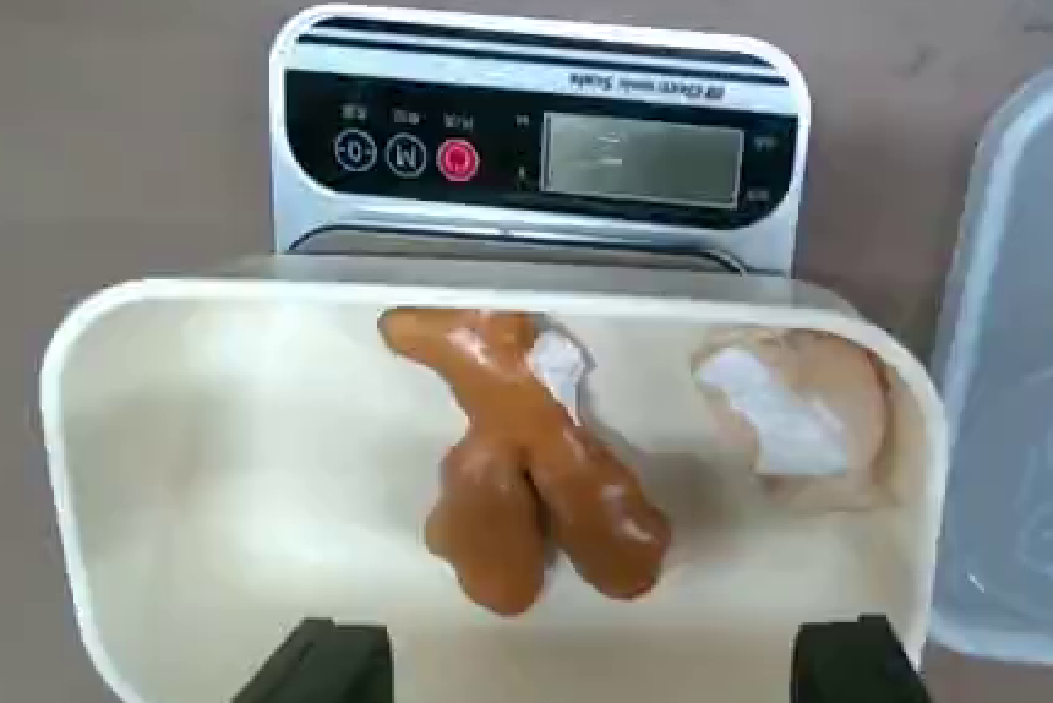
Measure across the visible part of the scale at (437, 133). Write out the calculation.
Physical size ≈ 14.6 cm
Edges: (272, 126), (803, 150)
Apparent size = √((803 − 272)² + (150 − 126)²) = 532 px
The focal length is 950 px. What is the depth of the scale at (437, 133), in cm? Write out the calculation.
Depth = focal length × physical size / apparent size = 950 × 14.6 / 532 = 26.1 cm
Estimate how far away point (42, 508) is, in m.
0.322
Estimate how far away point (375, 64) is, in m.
0.254
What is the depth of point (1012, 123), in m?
0.266
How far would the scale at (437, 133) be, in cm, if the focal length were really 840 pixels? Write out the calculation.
Depth = focal length × physical size / apparent size = 840 × 14.6 / 532 = 23.1 cm
